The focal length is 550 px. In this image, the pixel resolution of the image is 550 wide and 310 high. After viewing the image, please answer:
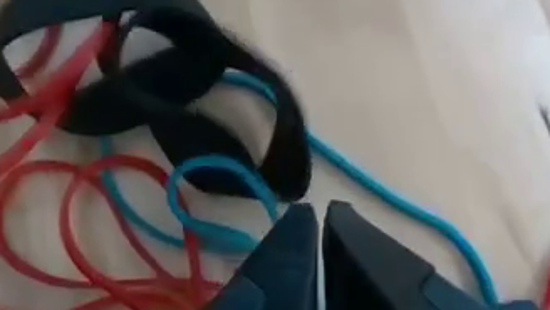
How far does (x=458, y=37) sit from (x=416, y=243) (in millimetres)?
61

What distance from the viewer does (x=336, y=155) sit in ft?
0.453

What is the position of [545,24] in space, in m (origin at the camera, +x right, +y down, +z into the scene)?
(0.081, -0.039, 0.160)

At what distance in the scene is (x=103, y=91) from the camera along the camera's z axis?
0.122 m

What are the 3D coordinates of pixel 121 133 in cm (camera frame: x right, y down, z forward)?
(-3.7, -0.5, 13.0)

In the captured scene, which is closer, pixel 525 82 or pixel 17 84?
pixel 17 84

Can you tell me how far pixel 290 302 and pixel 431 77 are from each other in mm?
101

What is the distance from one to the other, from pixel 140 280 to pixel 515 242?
0.094 metres

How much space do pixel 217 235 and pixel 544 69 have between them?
0.343 ft

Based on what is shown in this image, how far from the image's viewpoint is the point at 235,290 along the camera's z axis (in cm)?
6.9

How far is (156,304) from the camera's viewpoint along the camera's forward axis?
122 mm

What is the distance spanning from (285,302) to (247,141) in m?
0.075

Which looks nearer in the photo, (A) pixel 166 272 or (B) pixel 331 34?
(A) pixel 166 272

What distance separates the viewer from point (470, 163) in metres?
0.145

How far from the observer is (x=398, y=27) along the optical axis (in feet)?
0.499

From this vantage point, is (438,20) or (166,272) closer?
(166,272)

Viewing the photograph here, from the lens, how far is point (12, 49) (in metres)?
0.134

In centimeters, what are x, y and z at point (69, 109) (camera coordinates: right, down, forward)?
(-4.7, -1.0, 12.4)

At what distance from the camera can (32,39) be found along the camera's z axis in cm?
13.6

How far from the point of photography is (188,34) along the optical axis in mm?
123

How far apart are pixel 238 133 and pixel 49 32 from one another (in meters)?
0.055
